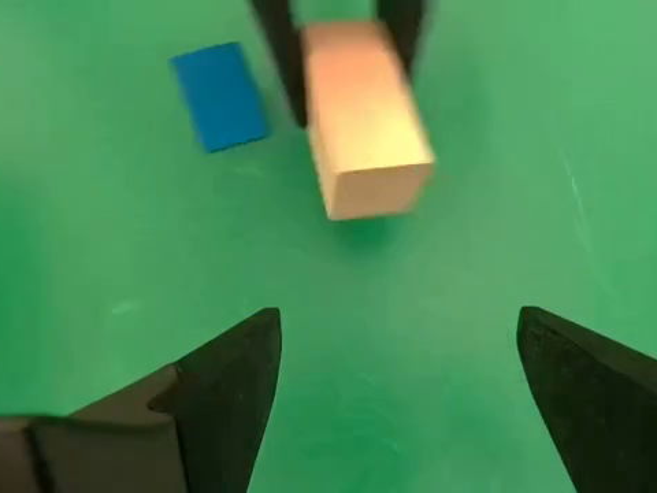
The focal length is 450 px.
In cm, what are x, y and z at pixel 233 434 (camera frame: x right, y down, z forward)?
(-1.6, 3.2, 7.6)

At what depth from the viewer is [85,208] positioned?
0.677ft

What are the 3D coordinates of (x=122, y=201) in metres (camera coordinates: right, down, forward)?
(-0.093, -0.020, 0.206)

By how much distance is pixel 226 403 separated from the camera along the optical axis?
0.073 m

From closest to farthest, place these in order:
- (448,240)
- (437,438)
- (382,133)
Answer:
(382,133), (437,438), (448,240)

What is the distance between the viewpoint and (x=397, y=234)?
0.188 m

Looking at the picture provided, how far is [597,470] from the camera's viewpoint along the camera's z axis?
0.072 meters

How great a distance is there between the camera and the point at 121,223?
202mm

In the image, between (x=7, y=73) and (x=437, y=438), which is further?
(x=7, y=73)

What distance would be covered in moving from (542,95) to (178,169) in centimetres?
17.3

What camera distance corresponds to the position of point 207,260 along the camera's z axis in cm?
19.3

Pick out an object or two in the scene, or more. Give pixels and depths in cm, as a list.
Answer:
- flat blue block (222, 95): 19.6 cm

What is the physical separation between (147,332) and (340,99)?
0.405ft

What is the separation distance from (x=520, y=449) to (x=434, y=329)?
0.054m

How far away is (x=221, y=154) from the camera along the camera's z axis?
0.208 metres

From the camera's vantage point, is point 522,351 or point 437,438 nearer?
point 522,351

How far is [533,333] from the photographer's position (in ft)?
0.308

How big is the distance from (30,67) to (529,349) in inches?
10.44
